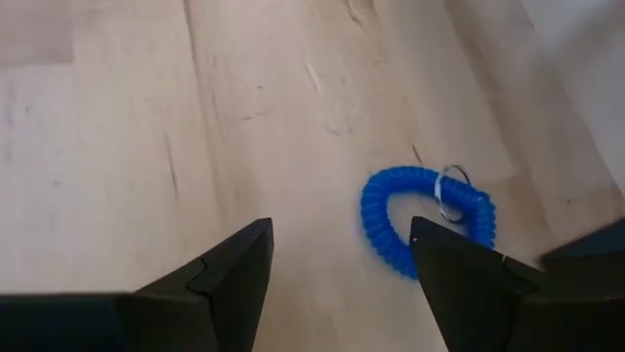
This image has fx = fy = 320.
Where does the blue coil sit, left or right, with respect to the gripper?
right
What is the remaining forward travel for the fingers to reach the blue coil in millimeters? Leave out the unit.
24
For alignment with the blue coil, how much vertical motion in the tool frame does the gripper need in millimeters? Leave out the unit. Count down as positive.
-11
